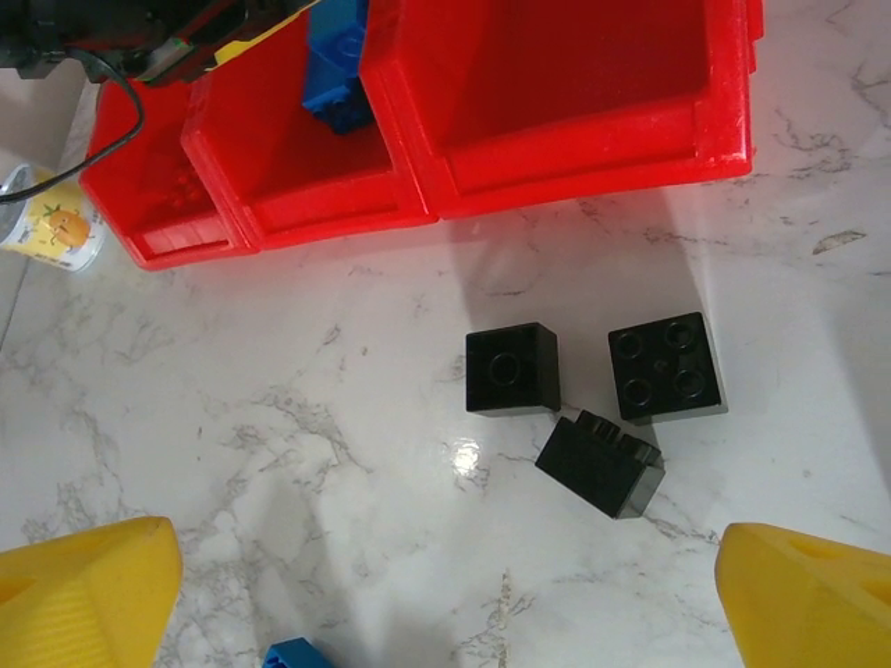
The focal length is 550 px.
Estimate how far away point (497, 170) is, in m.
0.21
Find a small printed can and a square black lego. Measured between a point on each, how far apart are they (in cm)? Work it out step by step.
Small printed can: pixel (53, 228), depth ≈ 44.8 cm
Square black lego: pixel (511, 361), depth ≈ 20.9 cm
Offset in the image plane ≈ 36.2 cm
Depth offset = 44.8 - 20.9 = 23.9 cm
Distance = √(offset in the image plane² + depth offset²) = √(36.2² + 23.9²) = 43.4 cm
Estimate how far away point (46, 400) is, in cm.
46.3
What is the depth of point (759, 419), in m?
0.18
